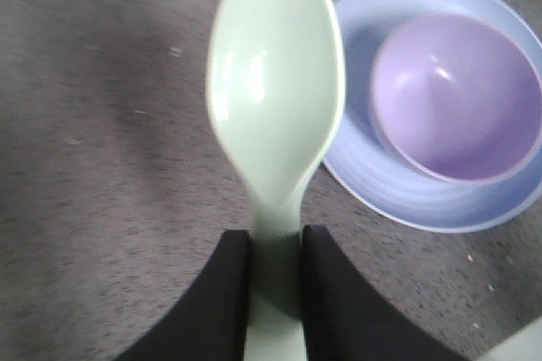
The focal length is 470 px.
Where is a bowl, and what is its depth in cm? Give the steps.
Location: (458, 96)
Opposite edges: (458, 14), (458, 181)
Apparent span = 181 - 14 = 167 px
True span ≈ 12.6 cm
Distance from the camera = focal length × true span / apparent span = 470 × 12.6 / 167 = 35.5 cm
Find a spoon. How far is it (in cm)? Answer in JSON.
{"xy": [276, 68], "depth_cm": 13.8}
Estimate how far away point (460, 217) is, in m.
0.355
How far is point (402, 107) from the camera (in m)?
0.384
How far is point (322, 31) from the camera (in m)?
0.133
